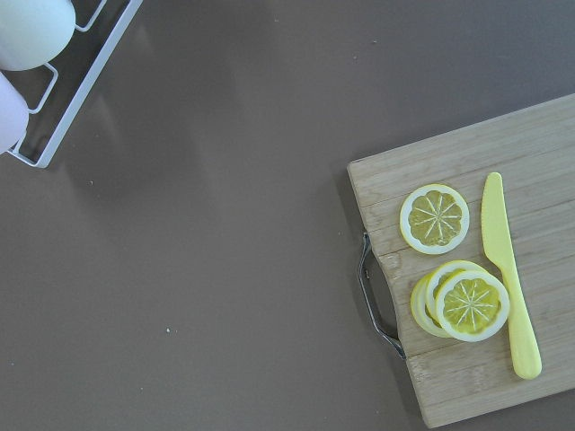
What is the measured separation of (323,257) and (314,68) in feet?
0.556

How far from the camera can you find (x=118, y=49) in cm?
38.5

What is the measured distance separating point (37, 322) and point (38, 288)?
0.103 ft

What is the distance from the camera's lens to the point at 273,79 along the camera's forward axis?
0.377 metres

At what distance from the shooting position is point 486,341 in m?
0.349

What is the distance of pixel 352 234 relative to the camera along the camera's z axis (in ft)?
1.217

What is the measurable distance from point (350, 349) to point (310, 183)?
151mm

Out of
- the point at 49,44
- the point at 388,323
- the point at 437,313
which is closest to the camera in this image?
the point at 49,44

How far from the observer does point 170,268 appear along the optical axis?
378 millimetres

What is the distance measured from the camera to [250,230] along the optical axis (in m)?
0.376

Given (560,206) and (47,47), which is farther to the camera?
(560,206)

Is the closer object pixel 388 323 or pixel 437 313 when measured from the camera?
pixel 437 313

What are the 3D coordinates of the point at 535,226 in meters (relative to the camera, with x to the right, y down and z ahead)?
(0.208, 0.007, 0.350)

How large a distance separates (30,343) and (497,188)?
1.429 ft

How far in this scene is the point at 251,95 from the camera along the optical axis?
37.8cm

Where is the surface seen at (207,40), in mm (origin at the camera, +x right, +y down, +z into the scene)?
(-74, -162, 381)

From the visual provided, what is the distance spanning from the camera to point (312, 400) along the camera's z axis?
0.370 meters

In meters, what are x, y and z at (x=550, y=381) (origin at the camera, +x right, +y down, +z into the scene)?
(0.219, 0.136, 0.347)

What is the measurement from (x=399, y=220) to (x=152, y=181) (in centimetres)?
22.2

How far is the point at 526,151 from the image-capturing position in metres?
0.351

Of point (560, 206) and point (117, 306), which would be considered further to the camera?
point (117, 306)

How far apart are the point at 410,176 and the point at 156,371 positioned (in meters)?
0.283

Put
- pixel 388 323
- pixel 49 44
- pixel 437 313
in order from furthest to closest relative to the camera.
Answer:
pixel 388 323 → pixel 437 313 → pixel 49 44
